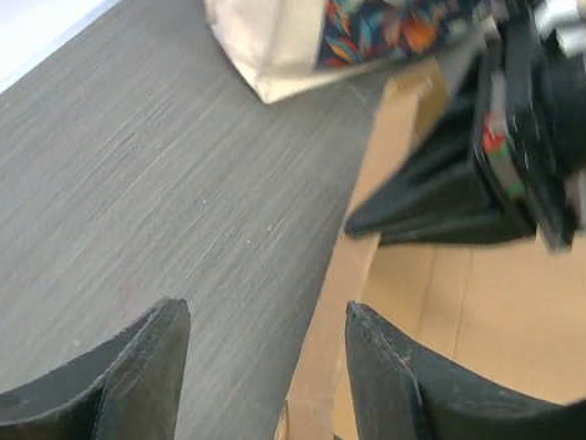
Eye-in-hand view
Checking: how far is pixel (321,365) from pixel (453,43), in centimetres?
42.9 cm
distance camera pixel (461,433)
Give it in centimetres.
6.0 cm
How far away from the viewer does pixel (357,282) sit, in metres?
0.238 m
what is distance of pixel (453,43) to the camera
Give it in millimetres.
532 mm
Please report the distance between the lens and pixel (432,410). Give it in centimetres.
7.2 cm
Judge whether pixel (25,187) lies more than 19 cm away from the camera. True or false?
true
